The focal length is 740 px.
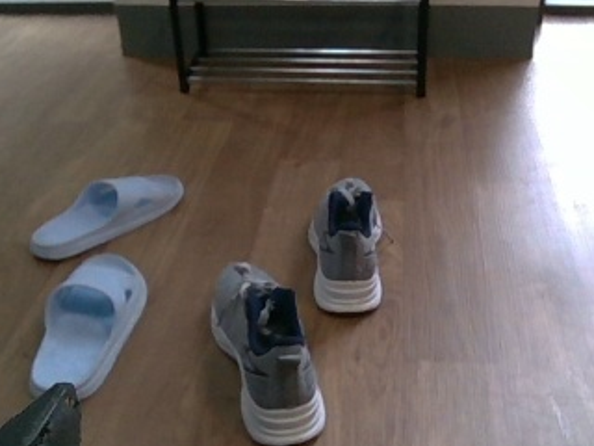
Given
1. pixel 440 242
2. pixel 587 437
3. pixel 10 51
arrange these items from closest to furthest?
pixel 587 437 < pixel 440 242 < pixel 10 51

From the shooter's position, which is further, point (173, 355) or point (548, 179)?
point (548, 179)

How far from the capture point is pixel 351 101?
1.50 m

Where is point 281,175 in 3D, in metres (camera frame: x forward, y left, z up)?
(1.239, 0.025, 0.078)

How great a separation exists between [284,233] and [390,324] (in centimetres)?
25.1

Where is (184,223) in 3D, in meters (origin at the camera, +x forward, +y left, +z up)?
(1.113, 0.166, -0.002)

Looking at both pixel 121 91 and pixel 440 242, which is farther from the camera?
pixel 121 91

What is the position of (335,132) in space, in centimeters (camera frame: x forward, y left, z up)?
(137.6, -7.2, 16.6)

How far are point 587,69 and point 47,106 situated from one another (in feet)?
3.80

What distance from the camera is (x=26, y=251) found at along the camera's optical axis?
1.07 metres

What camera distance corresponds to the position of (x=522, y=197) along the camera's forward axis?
3.780 feet

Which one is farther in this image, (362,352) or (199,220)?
(199,220)

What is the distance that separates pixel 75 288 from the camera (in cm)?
92.1

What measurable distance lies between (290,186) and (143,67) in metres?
0.66

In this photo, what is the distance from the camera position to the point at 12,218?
1149mm

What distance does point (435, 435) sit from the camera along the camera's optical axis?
750 millimetres

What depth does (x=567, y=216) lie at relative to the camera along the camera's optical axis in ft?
3.62

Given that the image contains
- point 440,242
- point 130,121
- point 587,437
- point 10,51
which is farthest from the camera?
point 10,51

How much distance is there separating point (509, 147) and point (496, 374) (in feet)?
1.95

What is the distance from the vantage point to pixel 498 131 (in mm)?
1366

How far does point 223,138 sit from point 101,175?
9.23 inches

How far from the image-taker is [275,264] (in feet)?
3.34

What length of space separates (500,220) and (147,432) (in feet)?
1.99
